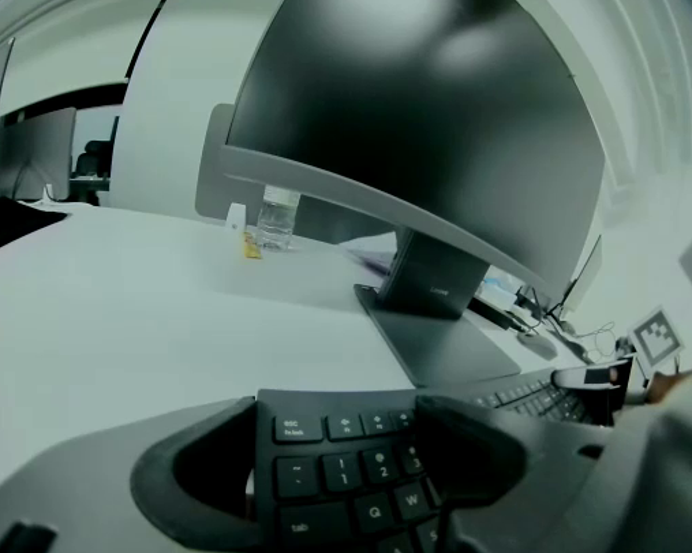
Work out how far the escape key seen at (x=298, y=428) is from the camera's viewpoint. Measure in millimetres.
77

Tell me how far into the scene pixel (x=206, y=396) sits, measured from the camera. Measure in millimetres.
97

distance camera pixel (x=292, y=138)
Measure in millimetres.
107

